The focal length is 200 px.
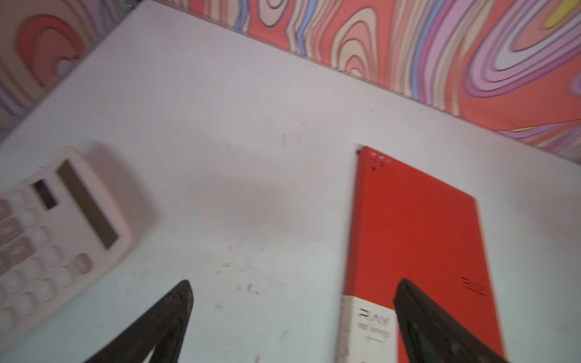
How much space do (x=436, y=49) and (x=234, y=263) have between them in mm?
527

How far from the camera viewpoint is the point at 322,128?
36.4cm

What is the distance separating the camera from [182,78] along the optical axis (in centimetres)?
33.1

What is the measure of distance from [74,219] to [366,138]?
40.8 centimetres

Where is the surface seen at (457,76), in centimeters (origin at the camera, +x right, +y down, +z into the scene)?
(36.4, -21.0, 44.8)

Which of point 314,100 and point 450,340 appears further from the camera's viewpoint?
point 314,100

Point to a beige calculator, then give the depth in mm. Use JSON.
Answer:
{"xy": [57, 226], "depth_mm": 188}

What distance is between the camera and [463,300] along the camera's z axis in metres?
0.289

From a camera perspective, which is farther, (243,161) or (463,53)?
(463,53)

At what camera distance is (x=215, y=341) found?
8.00 inches

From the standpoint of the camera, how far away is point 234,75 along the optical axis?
364mm

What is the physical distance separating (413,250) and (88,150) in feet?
1.478

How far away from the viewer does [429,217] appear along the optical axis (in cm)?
33.4

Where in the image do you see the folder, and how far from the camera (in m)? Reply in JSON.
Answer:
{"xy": [415, 226], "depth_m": 0.318}

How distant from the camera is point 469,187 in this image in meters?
0.397

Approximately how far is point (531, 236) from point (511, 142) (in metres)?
0.242

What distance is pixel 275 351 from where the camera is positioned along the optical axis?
212 mm

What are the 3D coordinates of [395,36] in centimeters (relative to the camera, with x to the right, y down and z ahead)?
(20.6, -26.6, 40.8)

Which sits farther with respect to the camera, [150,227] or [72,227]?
[150,227]
